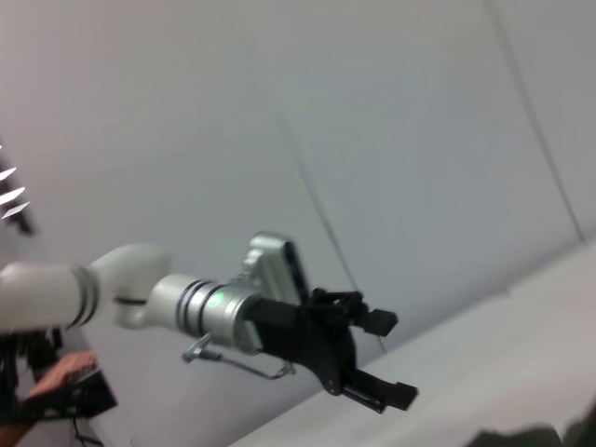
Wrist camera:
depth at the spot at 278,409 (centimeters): 93.3
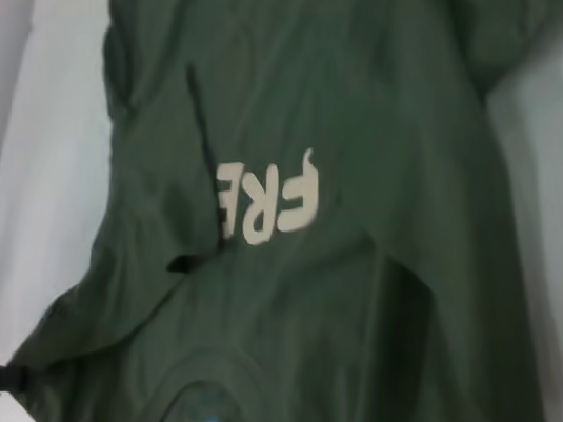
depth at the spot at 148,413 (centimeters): 45.9
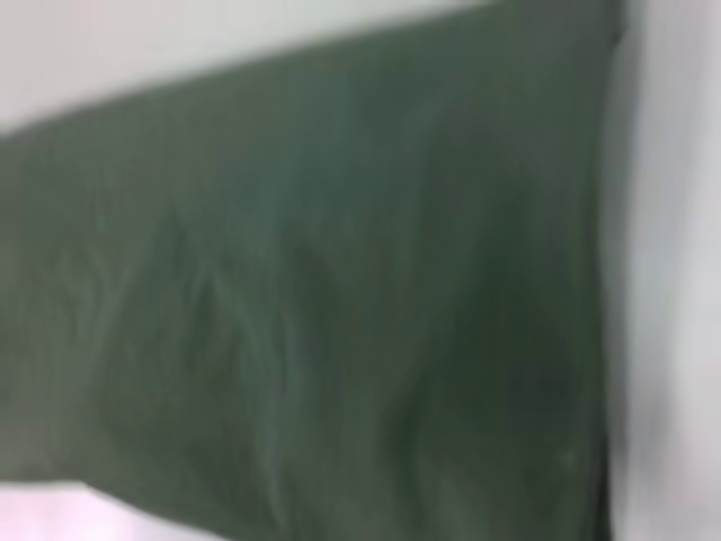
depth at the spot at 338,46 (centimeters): 29.7
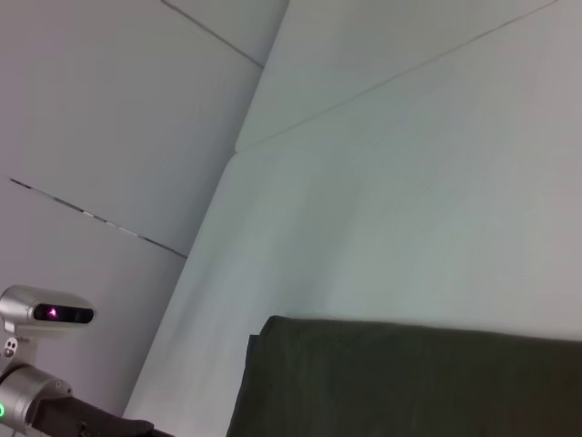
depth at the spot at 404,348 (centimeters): 39.8
